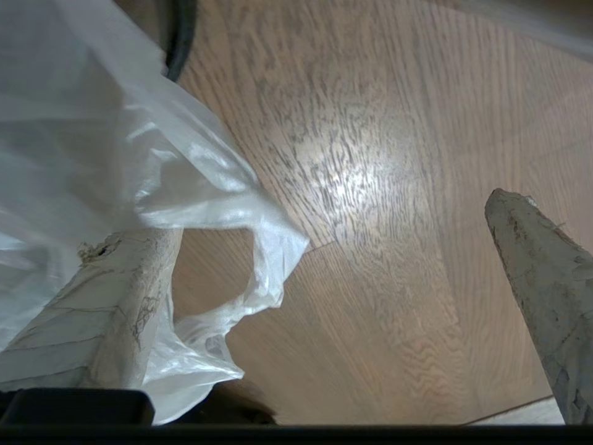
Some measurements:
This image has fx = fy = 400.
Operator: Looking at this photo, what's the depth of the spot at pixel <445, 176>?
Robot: 51.4 centimetres
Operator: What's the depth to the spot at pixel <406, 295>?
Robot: 64.3 centimetres
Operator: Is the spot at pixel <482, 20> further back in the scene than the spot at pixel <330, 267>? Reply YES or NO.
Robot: NO
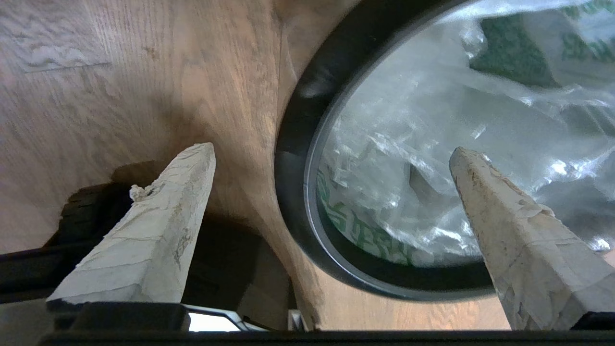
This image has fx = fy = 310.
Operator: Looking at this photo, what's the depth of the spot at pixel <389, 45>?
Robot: 11.5 centimetres
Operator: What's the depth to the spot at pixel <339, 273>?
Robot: 18.6 centimetres
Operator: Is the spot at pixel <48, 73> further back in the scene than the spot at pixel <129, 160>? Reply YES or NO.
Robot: NO
